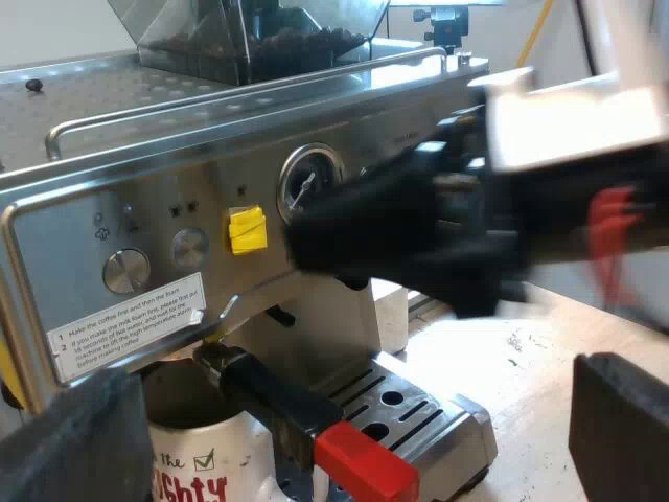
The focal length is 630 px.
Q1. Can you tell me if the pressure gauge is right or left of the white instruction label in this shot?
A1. right

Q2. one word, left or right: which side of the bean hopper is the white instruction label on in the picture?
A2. left

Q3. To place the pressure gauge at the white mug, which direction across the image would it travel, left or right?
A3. left

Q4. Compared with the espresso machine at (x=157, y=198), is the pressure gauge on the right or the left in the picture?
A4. right

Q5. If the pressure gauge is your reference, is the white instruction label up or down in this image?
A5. down

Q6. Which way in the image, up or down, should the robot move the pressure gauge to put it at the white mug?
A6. down

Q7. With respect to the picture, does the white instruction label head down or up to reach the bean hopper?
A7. up

